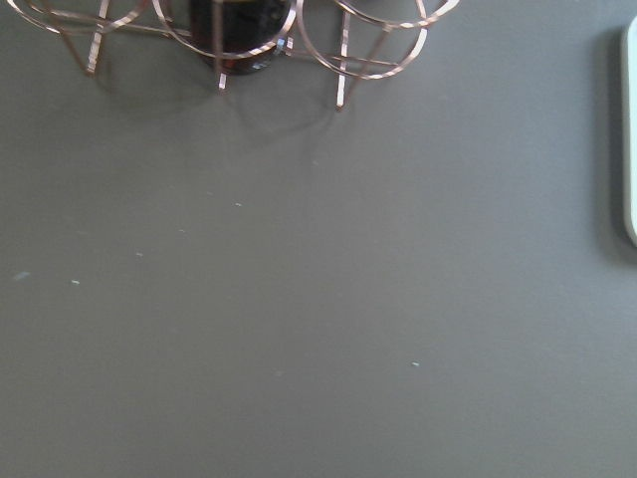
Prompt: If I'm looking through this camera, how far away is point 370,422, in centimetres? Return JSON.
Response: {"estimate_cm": 32.8}

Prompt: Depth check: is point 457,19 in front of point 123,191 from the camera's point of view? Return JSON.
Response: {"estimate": false}

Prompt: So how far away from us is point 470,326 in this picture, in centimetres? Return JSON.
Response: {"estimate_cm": 35.2}

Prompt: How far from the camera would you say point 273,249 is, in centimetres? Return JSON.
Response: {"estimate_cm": 32.6}

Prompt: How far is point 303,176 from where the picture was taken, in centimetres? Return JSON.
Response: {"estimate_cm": 33.7}

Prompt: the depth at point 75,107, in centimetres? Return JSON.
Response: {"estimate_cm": 30.9}

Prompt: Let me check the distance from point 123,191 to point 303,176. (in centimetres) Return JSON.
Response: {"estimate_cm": 12.3}

